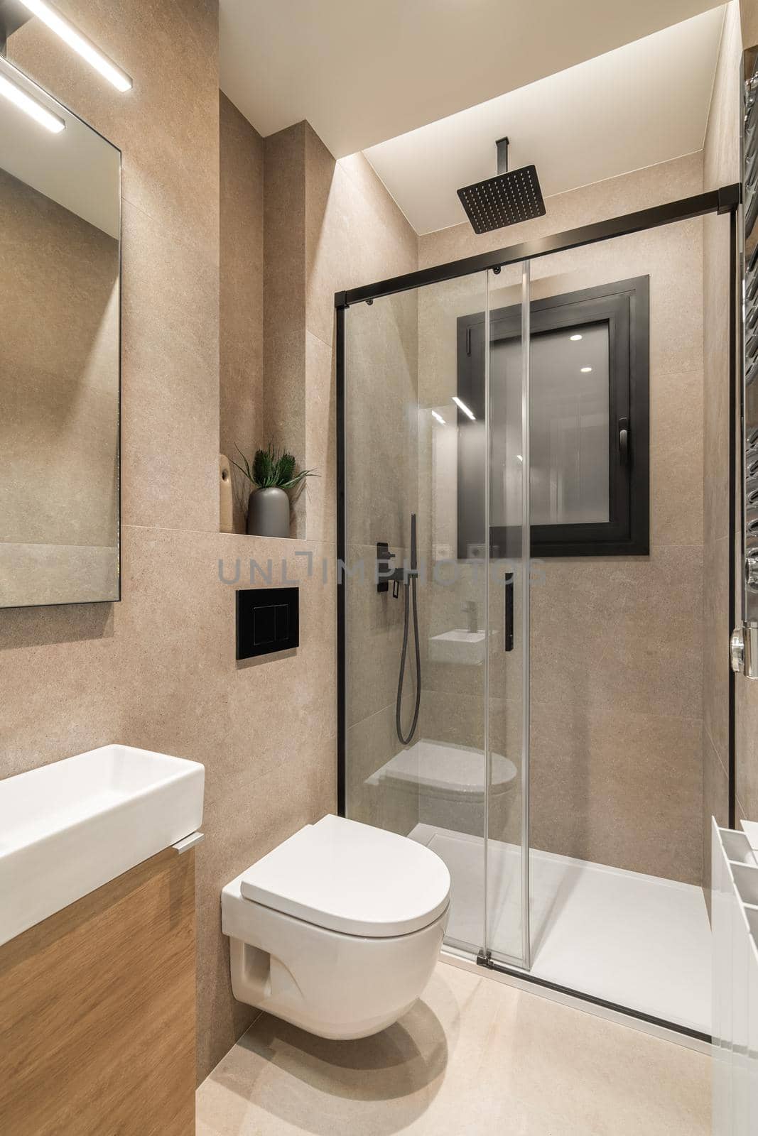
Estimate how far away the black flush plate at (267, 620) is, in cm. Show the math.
Edges: (267, 588), (267, 655)
True span ≈ 18.5 cm
Span in the image = 655 - 588 = 67 px
Focal length ≈ 550 px
Depth = focal length × true span / span in the image = 550 × 18.5 / 67 = 151.9 cm
